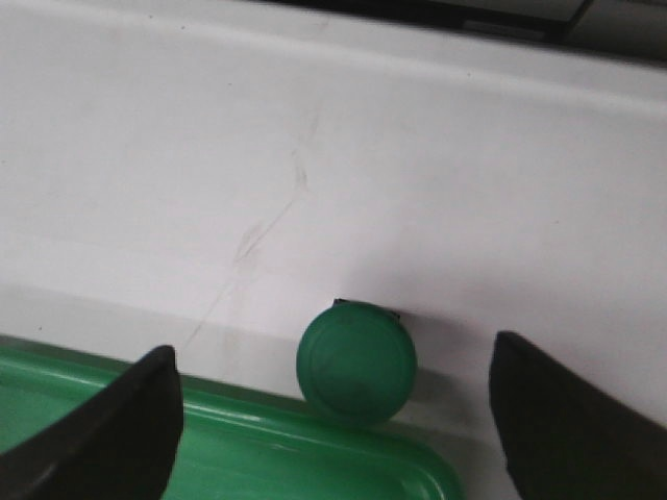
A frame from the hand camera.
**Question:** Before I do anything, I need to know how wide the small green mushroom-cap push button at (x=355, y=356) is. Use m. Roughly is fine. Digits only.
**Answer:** 0.04

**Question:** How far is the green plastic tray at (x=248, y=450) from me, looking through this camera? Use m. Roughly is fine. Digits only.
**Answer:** 0.23

